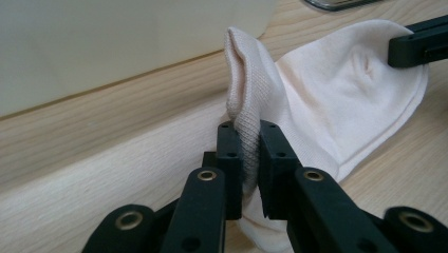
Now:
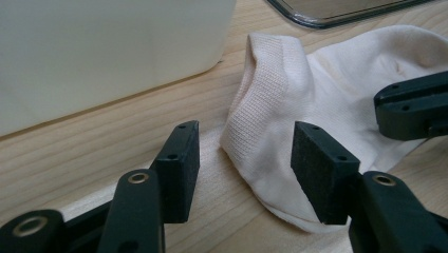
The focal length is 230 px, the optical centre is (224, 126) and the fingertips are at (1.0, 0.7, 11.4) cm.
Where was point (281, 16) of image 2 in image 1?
[301, 1]
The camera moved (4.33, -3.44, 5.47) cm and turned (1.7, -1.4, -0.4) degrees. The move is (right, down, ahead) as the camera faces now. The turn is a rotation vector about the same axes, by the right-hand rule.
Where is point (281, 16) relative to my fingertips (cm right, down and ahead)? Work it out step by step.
Match in image 1: (301, 1)
Lens distortion: small
Without the rotation = (301, 1) rotated by (-1.7, 1.4, 0.4) degrees = (307, 9)
Parallax in x = 307 - 281 = 26 px
Pixels from centre = 307 - 224 = 83 px
Depth = (focal length · move right - pixels from centre · move ahead) / parallax = (230 · 4.33 - 83 · 5.47) / 26 = (995.9 - 454.01) / 26 = 541.89 / 26 = 20.8 cm
Right of the camera ≈ 5.2 cm
Down from the camera ≈ -10.1 cm
Offset = (right, down, depth) - fingertips = (5.2, -10.1, 20.8) - (1.0, 0.7, 11.4) = (4.2, -10.8, 9.4) cm
Between the fingers? no
